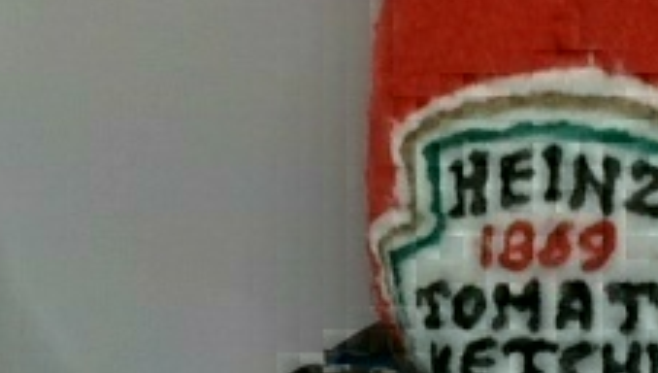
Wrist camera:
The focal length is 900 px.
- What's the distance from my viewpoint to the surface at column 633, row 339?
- I'd say 0.126 m.
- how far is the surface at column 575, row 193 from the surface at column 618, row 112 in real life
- About 0.013 m.
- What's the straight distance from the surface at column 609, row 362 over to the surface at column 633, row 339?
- My estimate is 0.005 m.
